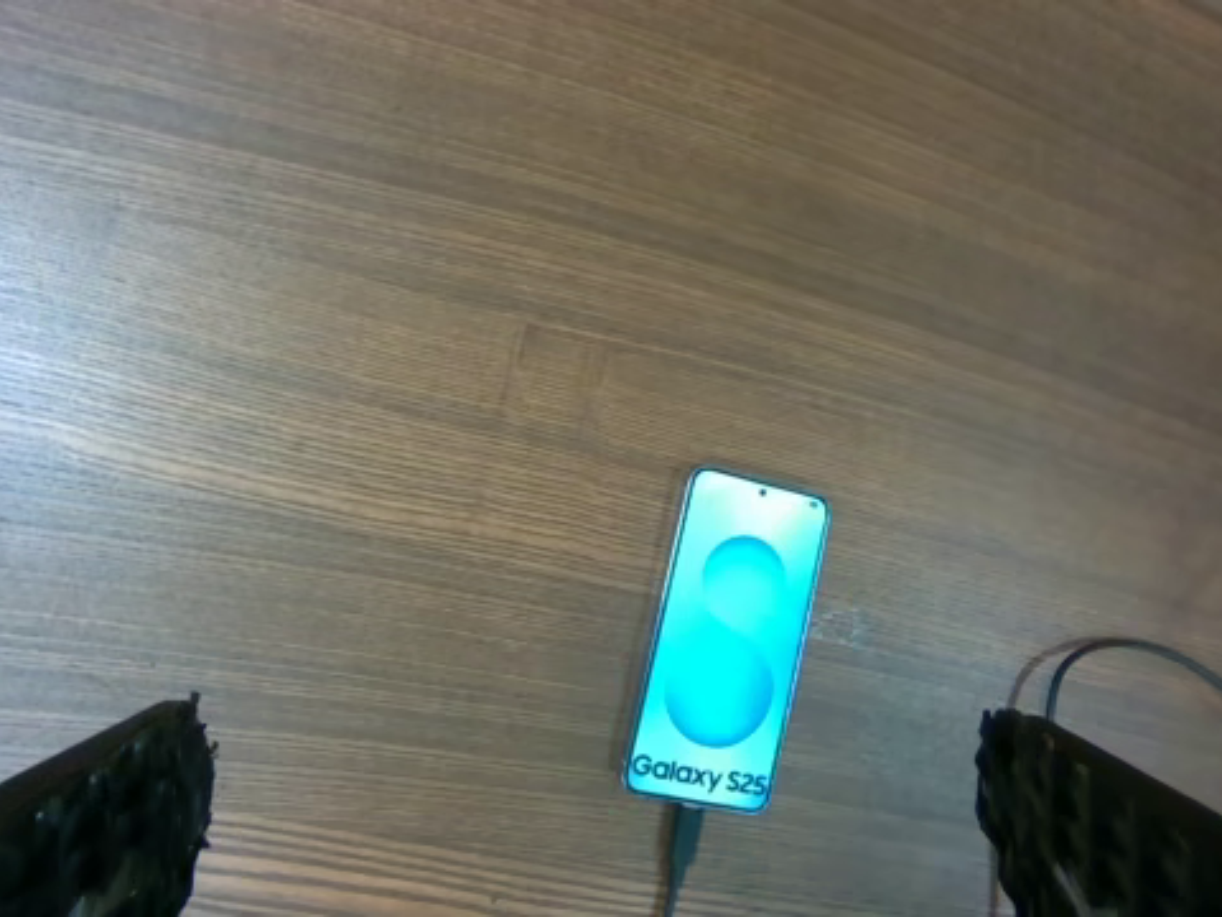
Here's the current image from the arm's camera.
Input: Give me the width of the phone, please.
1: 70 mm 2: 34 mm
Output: 1
